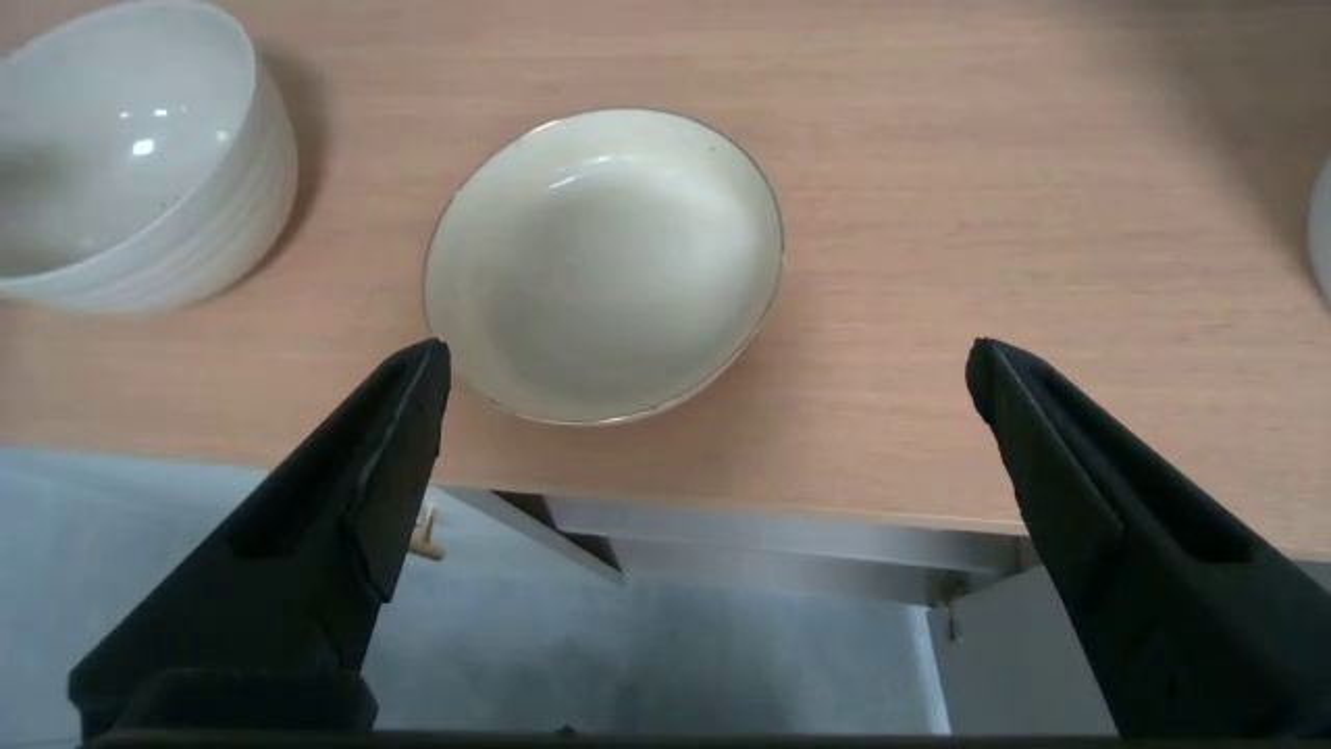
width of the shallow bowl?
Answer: 5.5 inches
